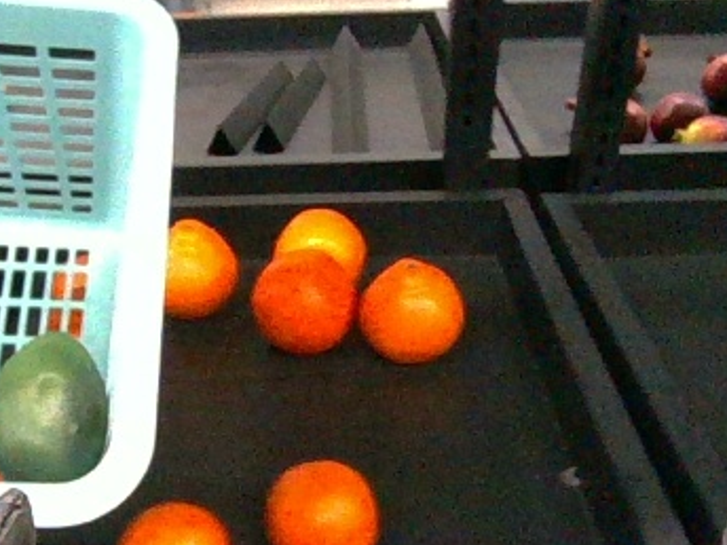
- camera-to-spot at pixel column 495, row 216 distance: 91.1 cm
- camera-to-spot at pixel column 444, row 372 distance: 76.5 cm
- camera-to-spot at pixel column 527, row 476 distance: 66.1 cm
